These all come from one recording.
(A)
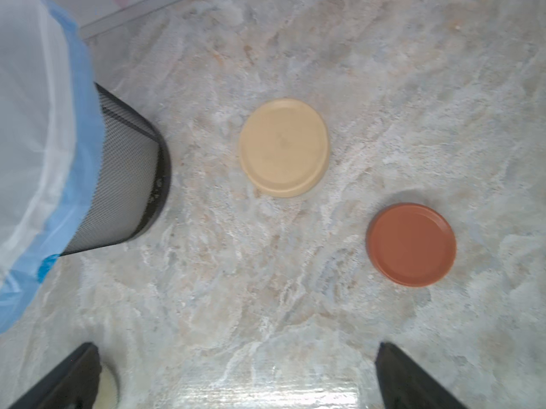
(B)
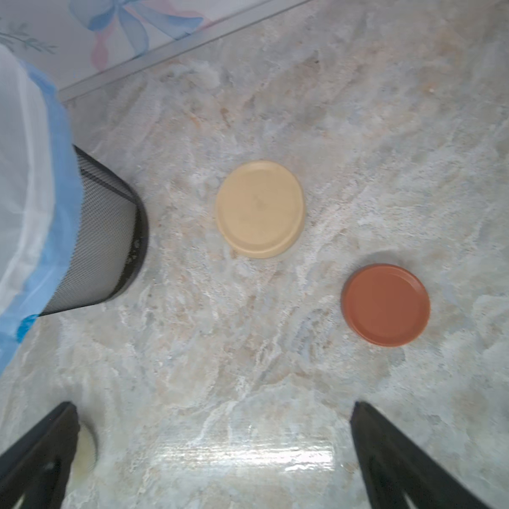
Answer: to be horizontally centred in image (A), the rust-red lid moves left.
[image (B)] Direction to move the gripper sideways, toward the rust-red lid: right.
